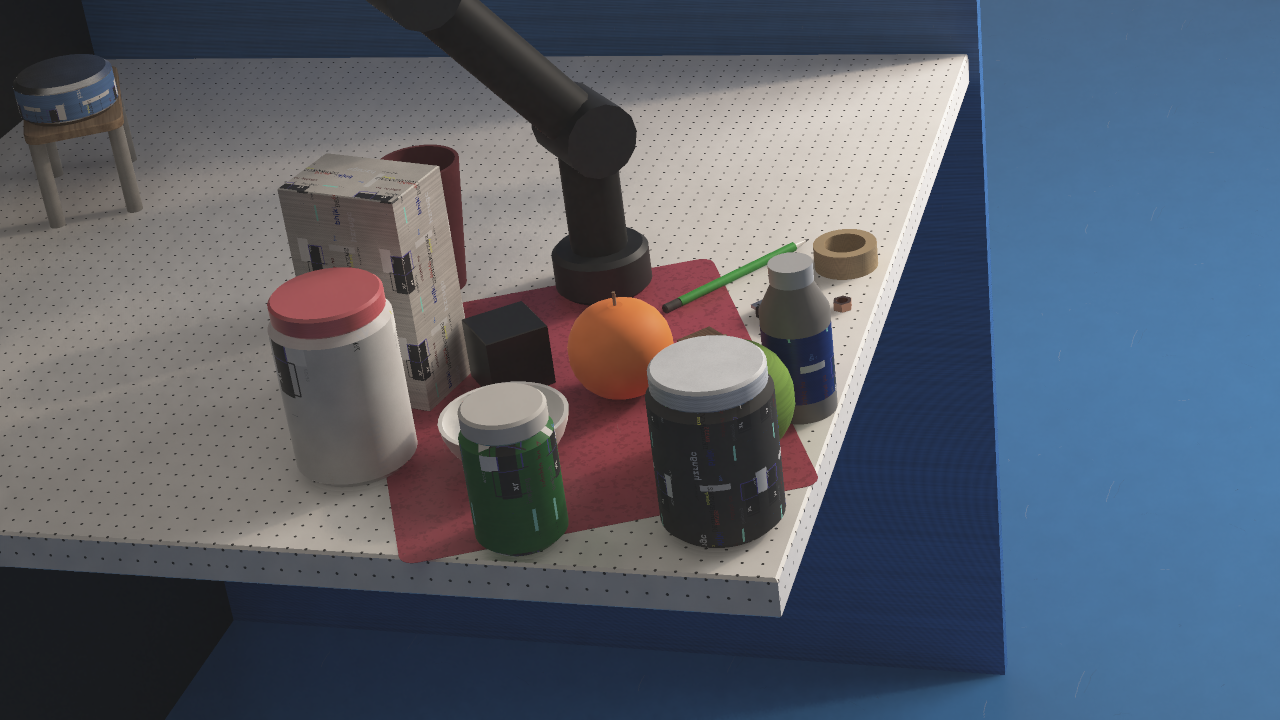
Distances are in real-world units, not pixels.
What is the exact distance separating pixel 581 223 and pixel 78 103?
498 millimetres

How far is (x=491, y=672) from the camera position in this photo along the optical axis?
8.236 ft

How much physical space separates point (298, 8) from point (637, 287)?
681mm

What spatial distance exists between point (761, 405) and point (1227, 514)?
4.605 ft

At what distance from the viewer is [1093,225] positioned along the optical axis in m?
3.302

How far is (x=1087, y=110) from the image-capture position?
366.4 cm

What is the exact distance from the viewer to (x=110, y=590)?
7.801 ft

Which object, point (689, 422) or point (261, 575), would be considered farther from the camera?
point (261, 575)

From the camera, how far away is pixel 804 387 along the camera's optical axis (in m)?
1.507

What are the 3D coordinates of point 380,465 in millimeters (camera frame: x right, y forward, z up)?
(-174, 1508, -71)

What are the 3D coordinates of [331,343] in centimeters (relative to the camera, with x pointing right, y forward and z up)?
(-20.0, 145.9, 1.1)

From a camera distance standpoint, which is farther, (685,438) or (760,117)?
(760,117)

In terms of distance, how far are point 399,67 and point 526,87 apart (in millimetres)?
611

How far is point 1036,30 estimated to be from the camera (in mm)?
3992

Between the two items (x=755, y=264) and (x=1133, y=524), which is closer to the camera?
(x=755, y=264)

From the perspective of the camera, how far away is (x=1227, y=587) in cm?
249.4

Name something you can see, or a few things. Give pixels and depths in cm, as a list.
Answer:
- cube (508, 346): 157.9 cm
- nut (842, 304): 165.0 cm

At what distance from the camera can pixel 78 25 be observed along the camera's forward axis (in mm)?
2280
